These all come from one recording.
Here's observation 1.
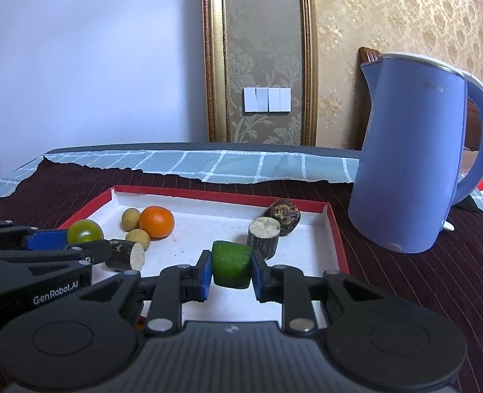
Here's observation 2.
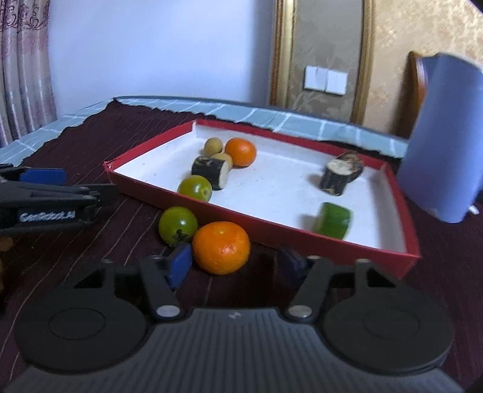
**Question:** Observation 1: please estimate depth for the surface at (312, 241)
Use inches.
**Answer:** Approximately 10.8 in.

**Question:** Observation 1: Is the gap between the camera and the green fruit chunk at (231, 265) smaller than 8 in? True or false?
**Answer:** True.

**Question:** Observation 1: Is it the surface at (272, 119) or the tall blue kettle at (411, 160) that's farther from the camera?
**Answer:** Looks like the surface at (272, 119).

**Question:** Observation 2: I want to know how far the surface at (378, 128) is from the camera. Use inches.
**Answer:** Roughly 34.2 in.

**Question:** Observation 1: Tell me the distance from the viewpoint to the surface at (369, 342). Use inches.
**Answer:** Approximately 1.8 in.

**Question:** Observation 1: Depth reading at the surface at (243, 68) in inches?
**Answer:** The surface at (243, 68) sits about 30.0 in away.

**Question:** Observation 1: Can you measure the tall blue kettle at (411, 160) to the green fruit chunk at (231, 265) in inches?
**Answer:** ~8.8 in

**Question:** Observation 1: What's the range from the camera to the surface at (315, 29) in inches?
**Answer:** Approximately 27.7 in.

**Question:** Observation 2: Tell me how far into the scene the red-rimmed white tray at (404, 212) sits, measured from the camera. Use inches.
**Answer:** 7.2 in, roughly.

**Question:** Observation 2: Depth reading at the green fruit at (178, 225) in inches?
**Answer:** 6.9 in, roughly.

